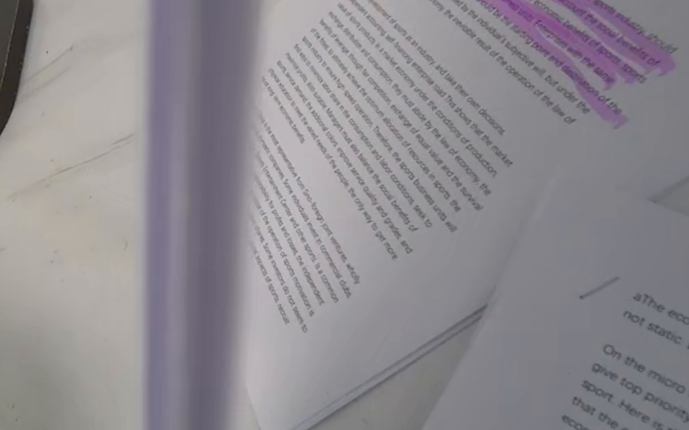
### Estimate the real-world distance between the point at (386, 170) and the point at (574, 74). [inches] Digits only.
3.2

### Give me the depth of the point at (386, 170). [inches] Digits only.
12.1

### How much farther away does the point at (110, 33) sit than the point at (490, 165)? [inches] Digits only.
7.3

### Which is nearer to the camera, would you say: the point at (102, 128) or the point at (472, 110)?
point at (472, 110)

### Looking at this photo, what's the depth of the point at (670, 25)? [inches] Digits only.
10.9

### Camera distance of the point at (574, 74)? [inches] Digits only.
11.2

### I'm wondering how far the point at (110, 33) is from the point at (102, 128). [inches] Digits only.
3.8

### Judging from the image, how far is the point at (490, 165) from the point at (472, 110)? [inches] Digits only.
1.1

